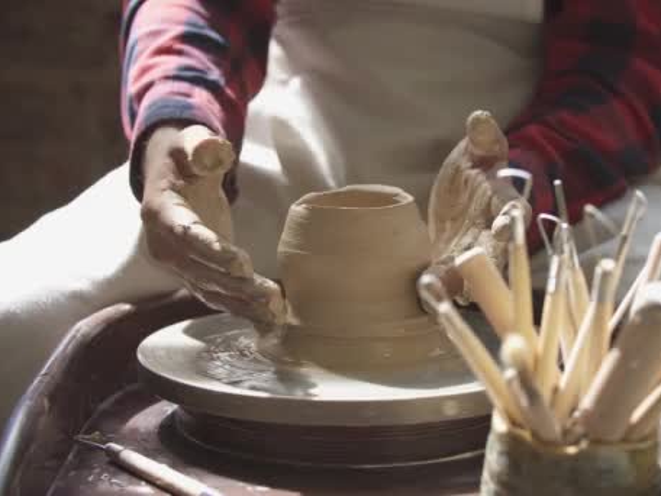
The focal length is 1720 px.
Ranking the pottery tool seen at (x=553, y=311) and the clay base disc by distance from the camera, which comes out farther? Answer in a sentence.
The clay base disc is more distant.

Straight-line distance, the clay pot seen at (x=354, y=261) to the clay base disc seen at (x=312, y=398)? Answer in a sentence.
That's roughly 0.15 m.

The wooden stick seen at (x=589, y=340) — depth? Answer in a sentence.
The wooden stick seen at (x=589, y=340) sits about 1.15 m away.

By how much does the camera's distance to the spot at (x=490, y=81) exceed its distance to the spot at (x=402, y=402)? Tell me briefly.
0.56 m.

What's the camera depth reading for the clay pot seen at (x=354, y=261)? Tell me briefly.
About 1.43 m.

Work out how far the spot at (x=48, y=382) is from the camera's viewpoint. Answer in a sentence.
It's 1.41 m away.

